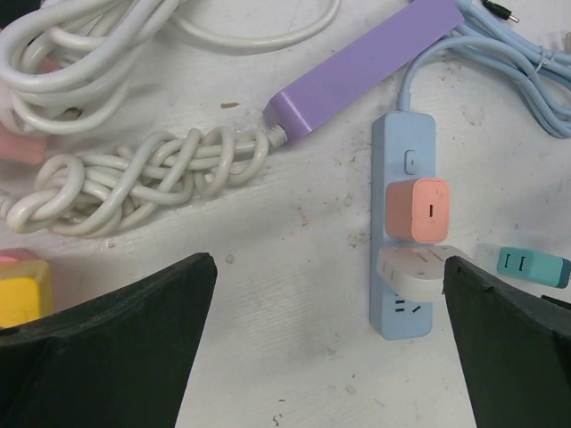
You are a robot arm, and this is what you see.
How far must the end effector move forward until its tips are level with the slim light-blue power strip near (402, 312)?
It's 5.1 cm.

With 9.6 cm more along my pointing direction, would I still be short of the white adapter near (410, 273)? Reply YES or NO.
NO

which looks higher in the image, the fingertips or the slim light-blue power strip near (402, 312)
The fingertips are higher in the image.

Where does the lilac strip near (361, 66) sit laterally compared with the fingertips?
Maybe 1.7 cm to the right.

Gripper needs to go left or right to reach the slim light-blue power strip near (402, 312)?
The slim light-blue power strip near (402, 312)? right.

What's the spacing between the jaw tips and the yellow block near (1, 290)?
That's about 14.4 cm.

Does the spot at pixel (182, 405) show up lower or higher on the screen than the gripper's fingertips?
The spot at pixel (182, 405) is lower in the camera image.

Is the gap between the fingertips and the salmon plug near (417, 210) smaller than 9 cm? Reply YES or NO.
NO

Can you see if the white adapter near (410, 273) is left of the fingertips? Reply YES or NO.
NO

